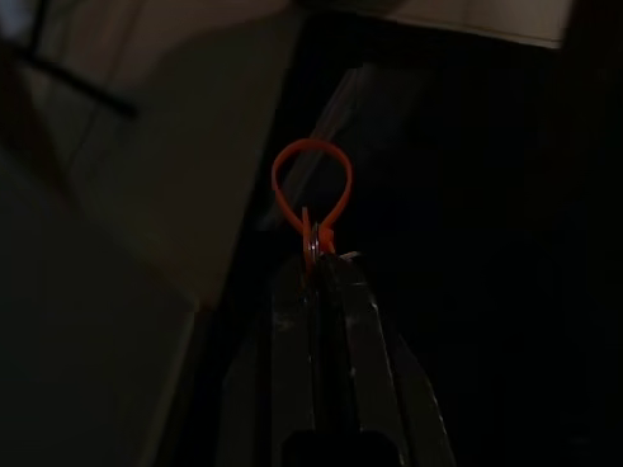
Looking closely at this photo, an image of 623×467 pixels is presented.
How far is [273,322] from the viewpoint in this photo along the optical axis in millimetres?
83

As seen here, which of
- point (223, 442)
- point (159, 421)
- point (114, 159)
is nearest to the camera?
point (223, 442)

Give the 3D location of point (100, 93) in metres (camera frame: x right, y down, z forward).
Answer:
(-0.355, -0.236, 0.822)

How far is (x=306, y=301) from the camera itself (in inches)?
3.57

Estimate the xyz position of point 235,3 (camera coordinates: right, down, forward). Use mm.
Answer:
(-135, -407, 873)

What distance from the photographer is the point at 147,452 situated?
1.831 feet

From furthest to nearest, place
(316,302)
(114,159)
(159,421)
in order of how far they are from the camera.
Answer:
(114,159) → (159,421) → (316,302)

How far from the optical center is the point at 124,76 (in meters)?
0.830

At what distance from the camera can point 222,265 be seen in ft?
2.469

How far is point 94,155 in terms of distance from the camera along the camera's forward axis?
0.798 metres

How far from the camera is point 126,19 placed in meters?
0.860

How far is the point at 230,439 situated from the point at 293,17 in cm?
89.6

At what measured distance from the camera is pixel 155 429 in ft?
1.875

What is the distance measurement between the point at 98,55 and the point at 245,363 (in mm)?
903

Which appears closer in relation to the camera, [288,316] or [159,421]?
[288,316]

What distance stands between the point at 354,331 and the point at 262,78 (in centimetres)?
80.4

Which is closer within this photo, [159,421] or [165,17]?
[159,421]

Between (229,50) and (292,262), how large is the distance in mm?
814

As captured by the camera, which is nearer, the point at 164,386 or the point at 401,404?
the point at 401,404

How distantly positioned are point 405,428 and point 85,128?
85.6cm

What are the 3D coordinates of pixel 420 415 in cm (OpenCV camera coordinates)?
(1.5, 2.5, 7.2)

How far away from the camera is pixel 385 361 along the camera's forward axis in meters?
0.077
